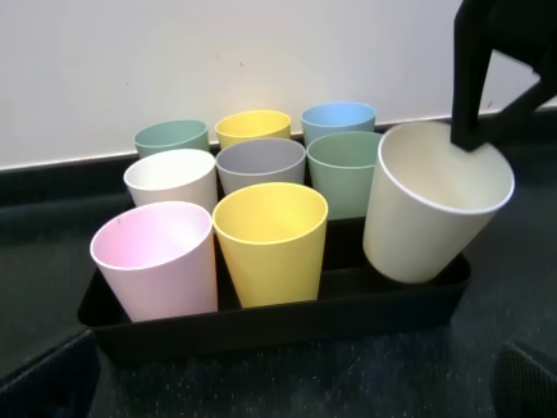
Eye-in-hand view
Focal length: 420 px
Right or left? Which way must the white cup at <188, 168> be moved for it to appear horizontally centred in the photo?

right

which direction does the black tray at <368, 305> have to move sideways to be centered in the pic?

left

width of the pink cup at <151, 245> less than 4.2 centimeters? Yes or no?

no

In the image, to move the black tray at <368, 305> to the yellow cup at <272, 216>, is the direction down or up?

up

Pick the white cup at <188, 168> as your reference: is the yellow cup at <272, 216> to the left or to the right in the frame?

right

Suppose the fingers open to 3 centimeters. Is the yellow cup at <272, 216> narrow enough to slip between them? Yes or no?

no

